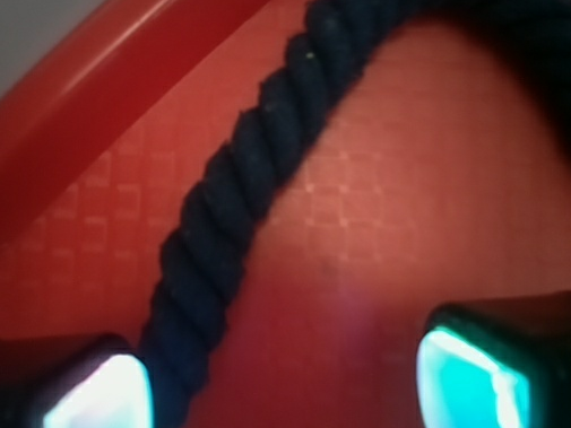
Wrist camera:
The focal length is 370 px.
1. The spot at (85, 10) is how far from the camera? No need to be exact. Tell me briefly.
I'd estimate 94 mm.
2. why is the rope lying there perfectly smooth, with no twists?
it isn't smooth, it's twisted
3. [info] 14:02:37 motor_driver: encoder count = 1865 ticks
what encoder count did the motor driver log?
the motor driver logged 1865 ticks.
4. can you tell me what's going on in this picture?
a thick, dark twisted rope curves across a red surface with a woven-looking texture and a raised rim at the upper left. two gripper fingertips with bright, glowing pale areas poke in at the bottom corners. nothing is being held between them right now.
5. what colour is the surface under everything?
the surface is red.
